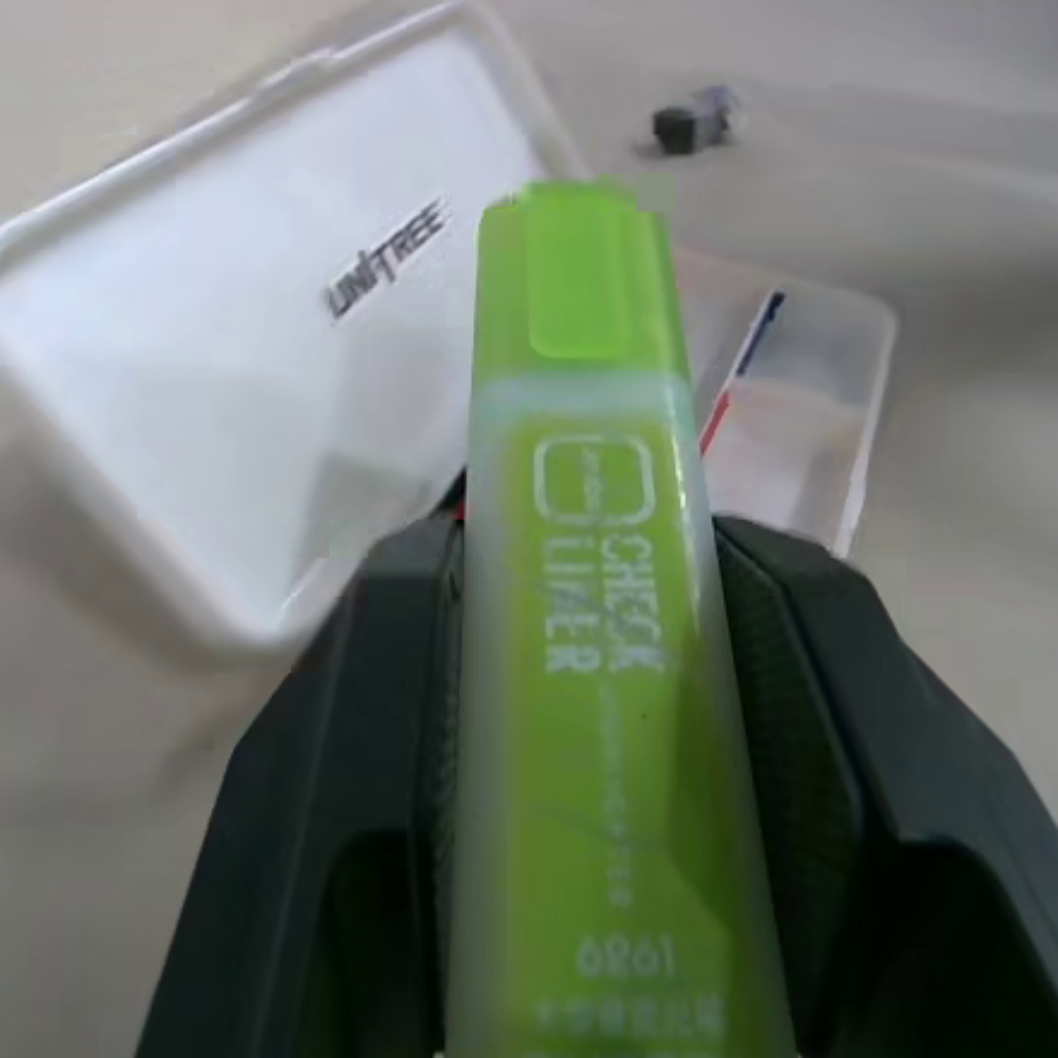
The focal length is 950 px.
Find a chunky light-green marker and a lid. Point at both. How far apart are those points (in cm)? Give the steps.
Chunky light-green marker: at (614, 931), depth ≈ 6.5 cm
Lid: at (229, 325), depth ≈ 18.3 cm
Gap across the image ≈ 8.8 cm
Depth gap = 18.3 - 6.5 = 11.8 cm
Total distance = √(gap across the image² + depth gap²) = √(8.8² + 11.8²) = 14.7 cm
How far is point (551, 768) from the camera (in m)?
0.072
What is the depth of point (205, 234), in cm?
18.3
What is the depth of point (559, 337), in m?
0.103
